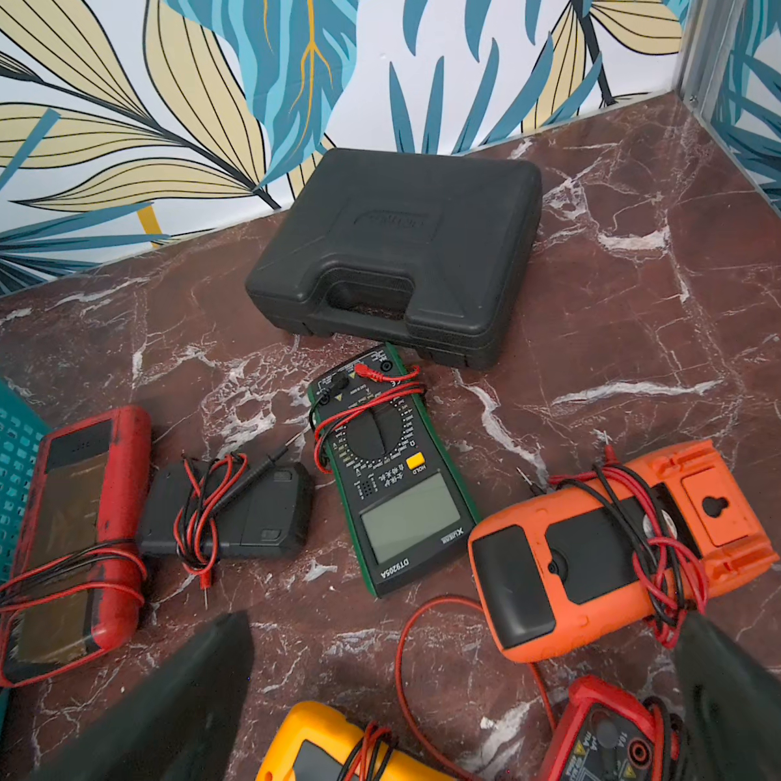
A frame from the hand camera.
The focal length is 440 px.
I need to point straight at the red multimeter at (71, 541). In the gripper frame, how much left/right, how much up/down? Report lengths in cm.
The alignment correction needed for the red multimeter at (71, 541) in the end effector's frame is 28.7 centimeters left and 15.5 centimeters down.
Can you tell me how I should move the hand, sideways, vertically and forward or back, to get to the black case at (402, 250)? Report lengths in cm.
Looks like 4.8 centimeters left, 1.6 centimeters up and 31.7 centimeters forward.
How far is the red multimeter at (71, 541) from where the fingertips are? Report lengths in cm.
Approximately 37.1 centimeters.
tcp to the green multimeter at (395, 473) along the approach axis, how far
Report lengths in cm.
The green multimeter at (395, 473) is 19.5 centimeters ahead.
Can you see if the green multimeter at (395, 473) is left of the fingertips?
yep
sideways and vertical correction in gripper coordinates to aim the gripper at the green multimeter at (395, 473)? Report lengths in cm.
Aligning the claw with the green multimeter at (395, 473) in the gripper's own frame takes 4.6 centimeters left and 10.8 centimeters down.
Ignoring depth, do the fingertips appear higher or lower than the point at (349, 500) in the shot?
The fingertips are lower in the shot.
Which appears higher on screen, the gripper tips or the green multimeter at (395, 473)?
In the photo, the green multimeter at (395, 473) appears higher than the gripper tips.
